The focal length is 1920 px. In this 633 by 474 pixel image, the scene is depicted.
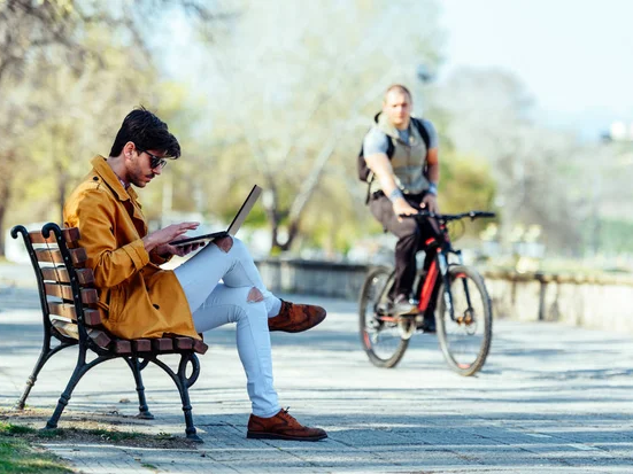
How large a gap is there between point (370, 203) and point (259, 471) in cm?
686

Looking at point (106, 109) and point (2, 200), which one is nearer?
point (106, 109)

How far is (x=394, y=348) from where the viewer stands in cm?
1405

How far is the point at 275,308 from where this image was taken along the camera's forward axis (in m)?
9.06

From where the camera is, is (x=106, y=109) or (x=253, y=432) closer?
(x=253, y=432)

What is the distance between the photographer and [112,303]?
8321 millimetres

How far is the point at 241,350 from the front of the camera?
8.61 meters

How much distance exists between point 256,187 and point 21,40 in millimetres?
18718

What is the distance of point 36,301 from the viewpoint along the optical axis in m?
26.6

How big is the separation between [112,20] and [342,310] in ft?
18.9

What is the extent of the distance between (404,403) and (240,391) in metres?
1.07

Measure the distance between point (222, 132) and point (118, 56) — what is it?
111ft

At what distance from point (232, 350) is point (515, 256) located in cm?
2663

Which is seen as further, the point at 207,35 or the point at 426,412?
the point at 207,35

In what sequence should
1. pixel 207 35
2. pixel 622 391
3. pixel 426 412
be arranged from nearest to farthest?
pixel 426 412 → pixel 622 391 → pixel 207 35

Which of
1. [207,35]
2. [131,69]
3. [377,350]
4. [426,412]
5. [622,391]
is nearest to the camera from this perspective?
[426,412]

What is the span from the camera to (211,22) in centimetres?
2663

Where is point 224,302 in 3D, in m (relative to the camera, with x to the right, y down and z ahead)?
(-0.42, 0.30, 8.73)

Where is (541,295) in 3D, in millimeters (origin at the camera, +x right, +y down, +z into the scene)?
(2623, 682, 22391)

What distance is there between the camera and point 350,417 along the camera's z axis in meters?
9.88

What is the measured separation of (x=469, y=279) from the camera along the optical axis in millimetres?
13100

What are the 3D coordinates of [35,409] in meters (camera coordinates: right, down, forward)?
(-1.40, 0.86, 9.57)

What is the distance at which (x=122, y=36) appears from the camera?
29.0 metres
